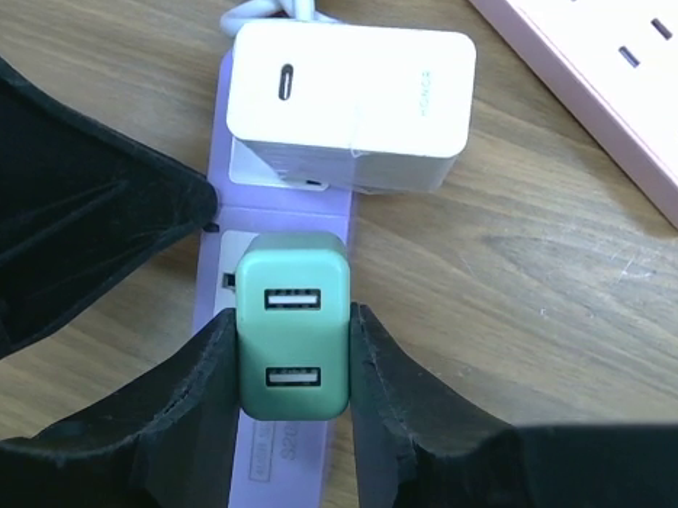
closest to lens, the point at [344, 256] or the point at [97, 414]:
the point at [97, 414]
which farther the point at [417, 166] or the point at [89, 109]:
the point at [89, 109]
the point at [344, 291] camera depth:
131 mm
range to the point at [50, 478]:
44 mm
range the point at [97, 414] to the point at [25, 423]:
181 mm
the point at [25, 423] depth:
229 mm
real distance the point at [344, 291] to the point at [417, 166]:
35 mm
